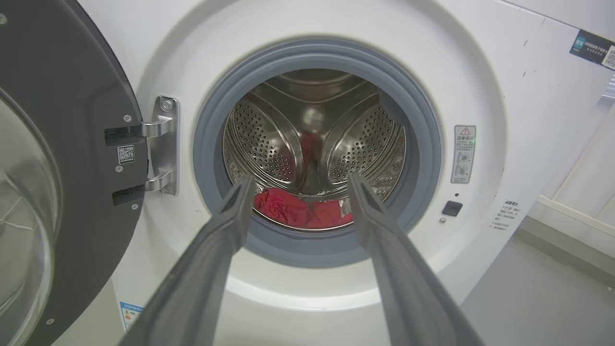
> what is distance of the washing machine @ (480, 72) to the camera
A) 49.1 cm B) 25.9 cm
B) 25.9 cm
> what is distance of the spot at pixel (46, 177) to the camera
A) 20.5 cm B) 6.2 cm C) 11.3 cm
A) 20.5 cm
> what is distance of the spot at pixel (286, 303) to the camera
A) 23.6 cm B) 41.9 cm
B) 41.9 cm
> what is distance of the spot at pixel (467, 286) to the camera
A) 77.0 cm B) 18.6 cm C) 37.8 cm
C) 37.8 cm
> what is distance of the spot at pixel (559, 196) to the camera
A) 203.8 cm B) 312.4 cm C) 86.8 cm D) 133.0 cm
D) 133.0 cm
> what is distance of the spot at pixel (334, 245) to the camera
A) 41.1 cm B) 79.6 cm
A) 41.1 cm
